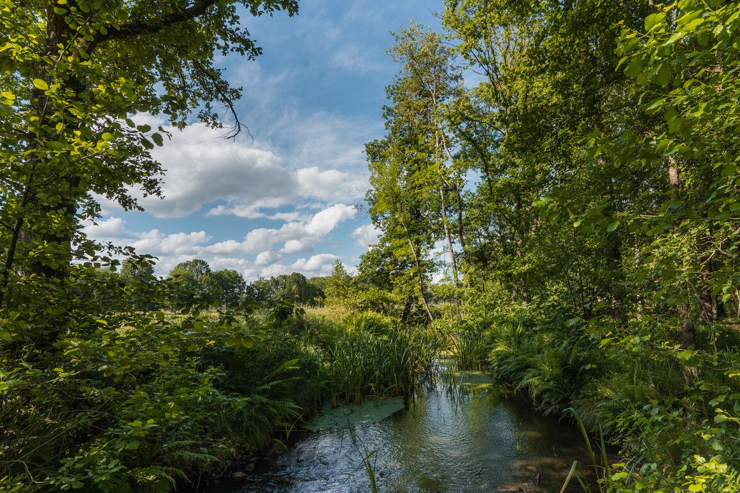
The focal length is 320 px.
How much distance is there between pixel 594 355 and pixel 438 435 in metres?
3.25

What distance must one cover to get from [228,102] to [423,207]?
8709 mm

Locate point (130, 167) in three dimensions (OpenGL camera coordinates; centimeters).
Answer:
(-208, 68, -286)

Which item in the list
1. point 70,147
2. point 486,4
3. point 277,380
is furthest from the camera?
point 486,4

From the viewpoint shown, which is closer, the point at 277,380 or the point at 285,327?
the point at 277,380

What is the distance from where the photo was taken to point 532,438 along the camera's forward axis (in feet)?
15.6

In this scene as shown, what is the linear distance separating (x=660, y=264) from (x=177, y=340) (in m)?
2.98

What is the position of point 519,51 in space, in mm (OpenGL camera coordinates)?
(4948, 6382, -10427)

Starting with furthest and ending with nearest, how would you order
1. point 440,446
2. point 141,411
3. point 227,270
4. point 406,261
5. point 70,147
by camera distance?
1. point 227,270
2. point 406,261
3. point 440,446
4. point 141,411
5. point 70,147

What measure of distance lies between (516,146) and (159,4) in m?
6.40

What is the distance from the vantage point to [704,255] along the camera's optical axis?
319 cm

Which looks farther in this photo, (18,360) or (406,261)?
(406,261)

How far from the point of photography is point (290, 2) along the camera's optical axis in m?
6.53

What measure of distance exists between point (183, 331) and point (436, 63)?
1324cm

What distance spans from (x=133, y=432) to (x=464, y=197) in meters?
13.0

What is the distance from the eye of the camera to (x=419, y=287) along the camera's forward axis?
37.3ft

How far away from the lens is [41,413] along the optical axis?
234cm

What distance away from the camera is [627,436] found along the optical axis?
320 cm

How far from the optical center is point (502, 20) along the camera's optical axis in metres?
6.55

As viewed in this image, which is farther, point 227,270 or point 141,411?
point 227,270

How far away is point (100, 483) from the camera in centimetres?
274

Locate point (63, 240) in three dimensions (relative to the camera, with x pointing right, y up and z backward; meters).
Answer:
(-2.53, 0.05, -2.72)

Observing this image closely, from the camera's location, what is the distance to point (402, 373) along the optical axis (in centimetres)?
727
